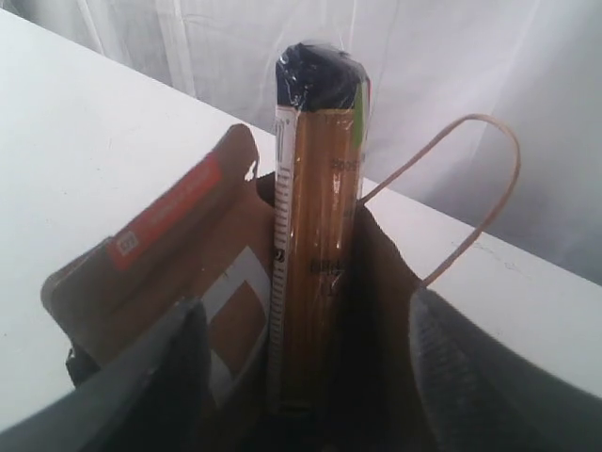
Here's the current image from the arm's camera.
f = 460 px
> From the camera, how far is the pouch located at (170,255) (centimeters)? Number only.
20.4
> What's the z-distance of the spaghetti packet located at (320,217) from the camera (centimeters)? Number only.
25.4
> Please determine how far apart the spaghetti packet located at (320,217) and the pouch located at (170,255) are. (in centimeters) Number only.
8.6
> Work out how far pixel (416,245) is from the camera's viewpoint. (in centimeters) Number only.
61.1
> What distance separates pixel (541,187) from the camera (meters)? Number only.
0.624
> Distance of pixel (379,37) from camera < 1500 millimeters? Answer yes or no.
yes
